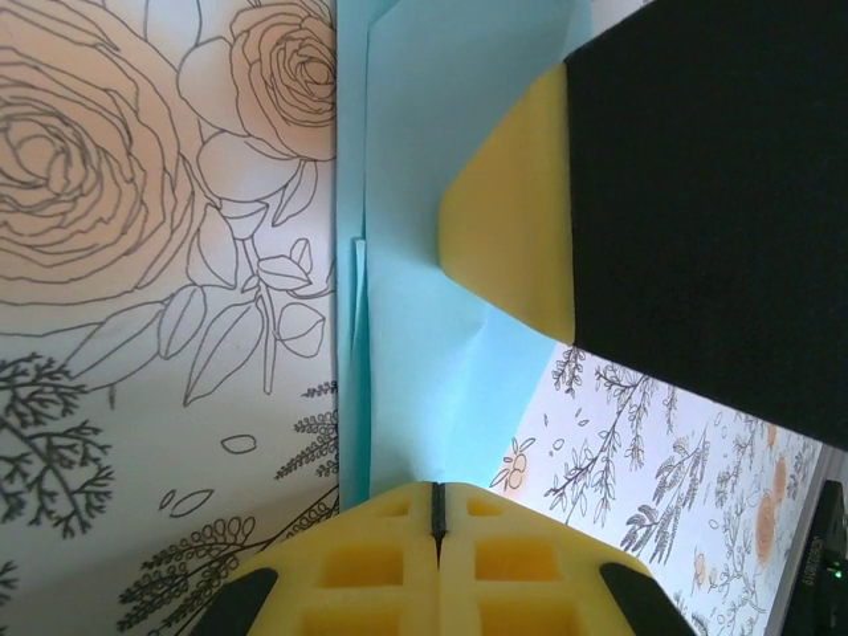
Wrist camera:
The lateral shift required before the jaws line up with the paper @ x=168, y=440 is 3.8 centimetres to the left.
